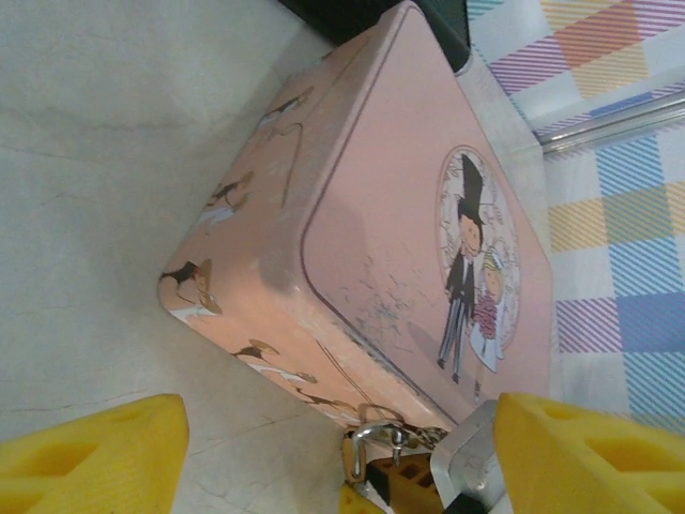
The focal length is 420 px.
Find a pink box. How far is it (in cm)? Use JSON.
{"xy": [362, 259], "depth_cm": 14.7}
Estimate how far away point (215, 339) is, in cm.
18.3
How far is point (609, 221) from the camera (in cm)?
69.9
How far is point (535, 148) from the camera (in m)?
0.708
